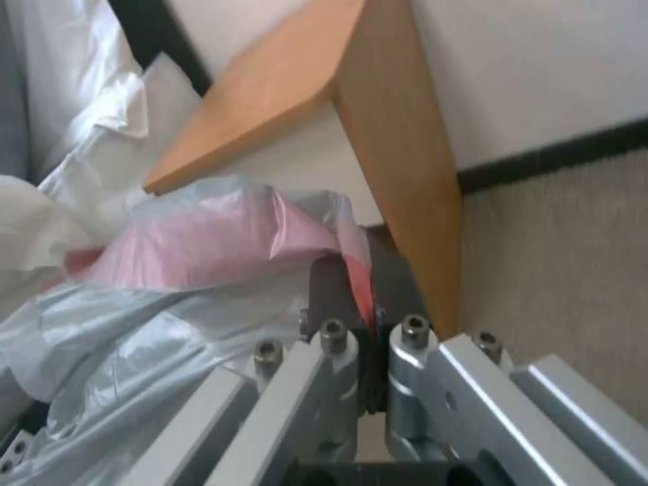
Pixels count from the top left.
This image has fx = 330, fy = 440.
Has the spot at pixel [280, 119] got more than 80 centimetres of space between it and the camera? nope
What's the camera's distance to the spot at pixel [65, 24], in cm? 59.5 centimetres
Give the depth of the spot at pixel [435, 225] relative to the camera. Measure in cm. 57.3 centimetres
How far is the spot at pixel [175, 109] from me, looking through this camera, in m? 0.673 metres
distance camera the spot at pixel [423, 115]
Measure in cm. 57.7 centimetres
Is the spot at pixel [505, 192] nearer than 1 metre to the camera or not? yep
